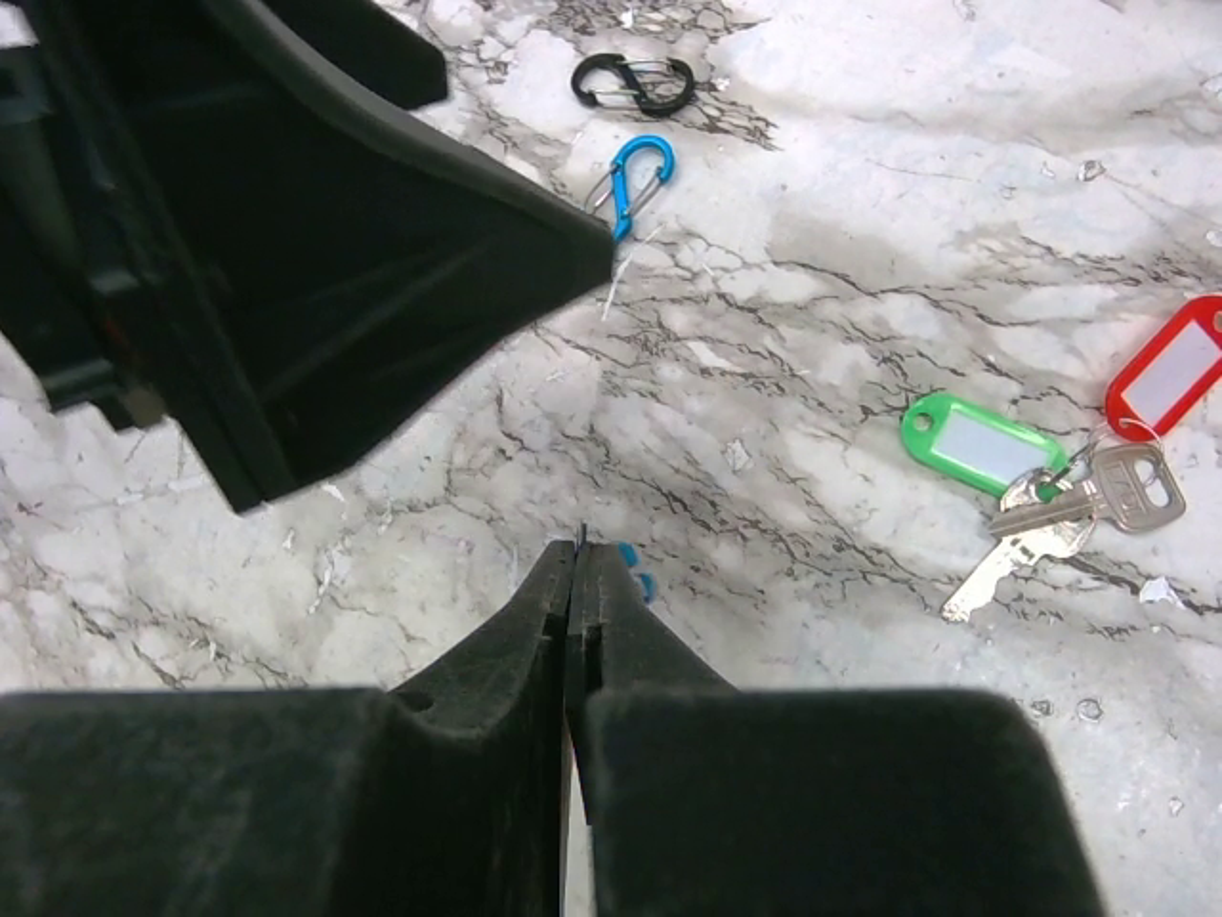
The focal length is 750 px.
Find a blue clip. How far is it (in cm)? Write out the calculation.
Pixel: (625, 209)
Opposite edges: (611, 168), (650, 198)
Span in pixels = sqrt((650 - 611)**2 + (198 - 168)**2) = 49 px
True span ~ 1.9 cm
Distance from the camera = focal length * true span / span in pixels = 750 * 1.9 / 49 = 29.1 cm
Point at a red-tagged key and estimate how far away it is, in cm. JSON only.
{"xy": [1169, 377], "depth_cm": 21.3}
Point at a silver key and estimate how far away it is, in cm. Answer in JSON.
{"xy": [1114, 495], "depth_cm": 21.1}
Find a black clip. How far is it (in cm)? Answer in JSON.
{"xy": [631, 71], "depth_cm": 29.3}
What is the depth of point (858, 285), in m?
0.250
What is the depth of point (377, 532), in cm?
27.8
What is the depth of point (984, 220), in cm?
24.4
